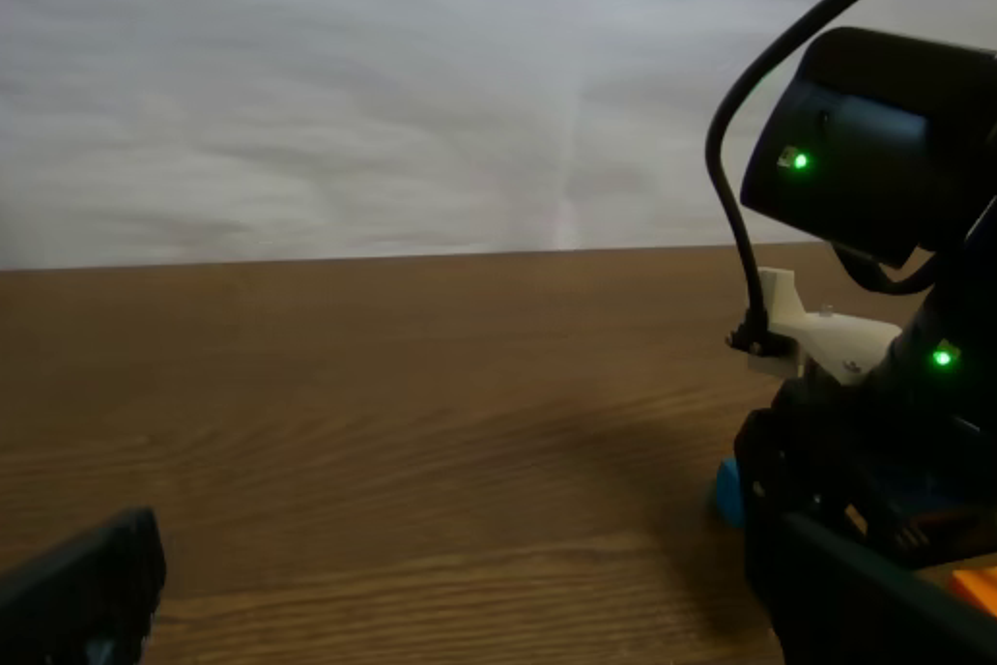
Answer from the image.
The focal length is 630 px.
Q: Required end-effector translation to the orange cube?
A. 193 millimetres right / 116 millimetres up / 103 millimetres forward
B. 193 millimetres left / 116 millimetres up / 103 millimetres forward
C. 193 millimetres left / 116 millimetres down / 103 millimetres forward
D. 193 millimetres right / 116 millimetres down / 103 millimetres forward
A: D.
